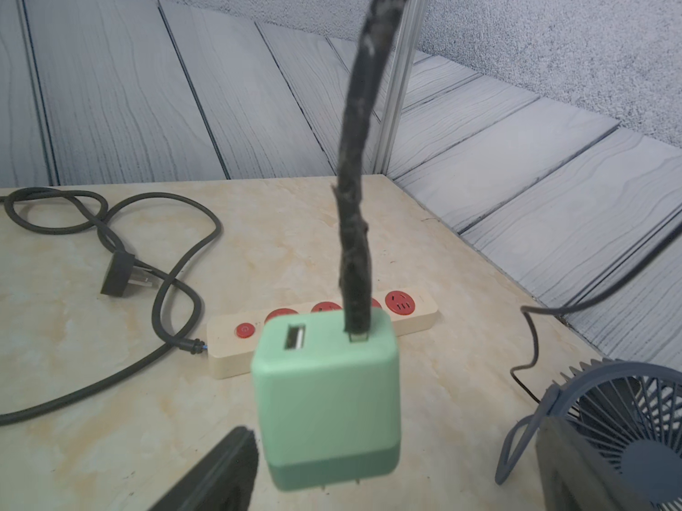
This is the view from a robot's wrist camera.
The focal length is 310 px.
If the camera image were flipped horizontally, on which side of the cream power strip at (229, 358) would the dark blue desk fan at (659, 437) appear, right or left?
Left
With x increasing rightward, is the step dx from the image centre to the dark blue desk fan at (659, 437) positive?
Yes
